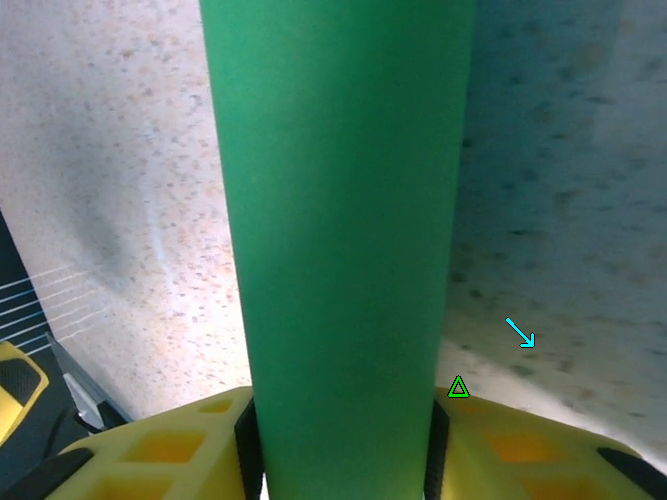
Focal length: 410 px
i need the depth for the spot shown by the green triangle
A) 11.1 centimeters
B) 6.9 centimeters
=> A
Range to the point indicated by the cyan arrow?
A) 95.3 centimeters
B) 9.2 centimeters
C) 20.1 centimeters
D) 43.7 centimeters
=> B
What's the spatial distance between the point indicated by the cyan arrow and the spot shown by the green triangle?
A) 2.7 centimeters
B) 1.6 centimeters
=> A
